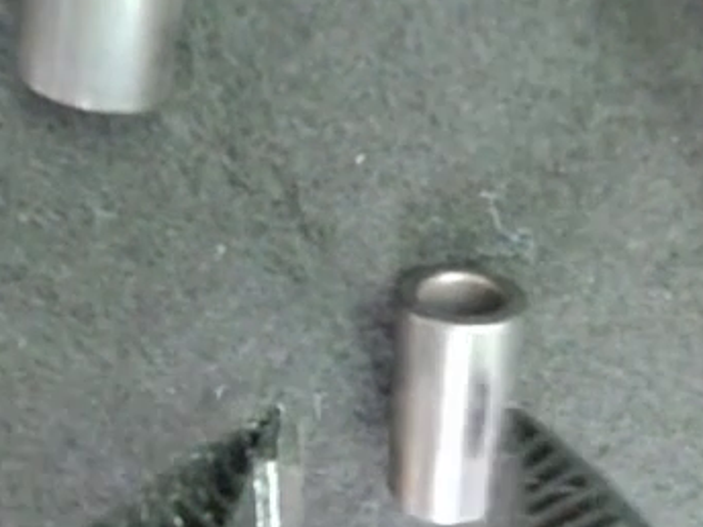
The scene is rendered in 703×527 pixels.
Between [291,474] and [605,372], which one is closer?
[291,474]

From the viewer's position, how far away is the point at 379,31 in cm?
12.8

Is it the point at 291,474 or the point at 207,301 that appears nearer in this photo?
the point at 291,474

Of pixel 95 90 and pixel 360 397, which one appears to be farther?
pixel 360 397

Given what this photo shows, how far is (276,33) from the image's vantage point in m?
0.128

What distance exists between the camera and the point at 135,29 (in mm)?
112

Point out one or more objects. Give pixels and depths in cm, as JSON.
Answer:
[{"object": "grey sleeve", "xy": [458, 395], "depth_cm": 13.3}]

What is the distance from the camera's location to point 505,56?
0.424ft

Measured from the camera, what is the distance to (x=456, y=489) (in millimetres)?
140

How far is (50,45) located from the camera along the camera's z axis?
115 mm

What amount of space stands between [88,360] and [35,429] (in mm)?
18

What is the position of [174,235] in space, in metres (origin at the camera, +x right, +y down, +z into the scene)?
(-0.027, -0.004, 0.141)

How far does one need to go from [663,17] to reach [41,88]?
82mm

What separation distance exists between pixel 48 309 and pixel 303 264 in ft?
0.138

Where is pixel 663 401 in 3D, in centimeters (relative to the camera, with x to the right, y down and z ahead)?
(5.0, 2.2, 15.0)

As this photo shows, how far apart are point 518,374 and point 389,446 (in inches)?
0.93

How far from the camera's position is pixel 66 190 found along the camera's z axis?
0.458 ft

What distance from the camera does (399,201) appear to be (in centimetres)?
13.7
